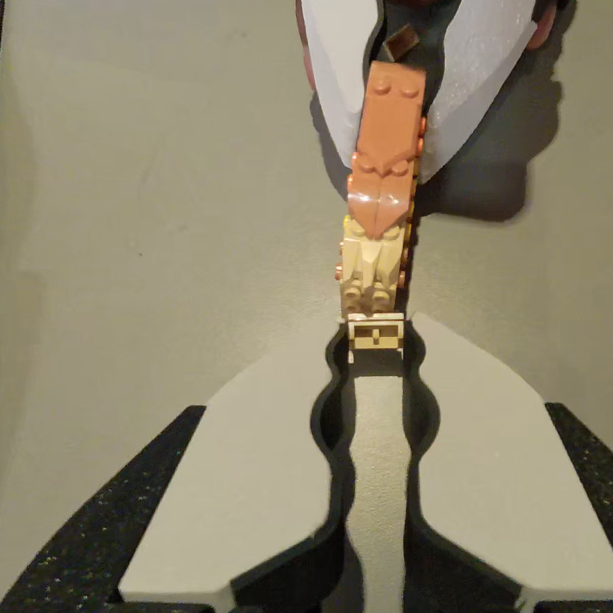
**Question:** In this picture, how far from the camera is the narrow lego build at (383,178)? A rough figure will do.
**Answer:** 13 cm

**Question:** In this picture, how far from the camera is the spot at pixel (358,205)? A rough figure will do.
**Answer:** 13 cm

**Question:** In this picture, how far from the camera is the spot at pixel (306,126)? A rough figure will do.
**Answer:** 21 cm

**Question:** In this picture, how far from the camera is the spot at pixel (87,547)? A rough figure will do.
**Answer:** 7 cm

**Question:** In this picture, how far from the camera is the spot at pixel (107,275)? A rough figure will do.
**Answer:** 19 cm

**Question:** In this picture, how far from the camera is the spot at pixel (372,326)? A rough figure will do.
**Answer:** 14 cm

**Question:** how far away is the narrow lego build at (383,178) from the spot at pixel (358,205)
A rough figure will do.
**Answer:** 1 cm

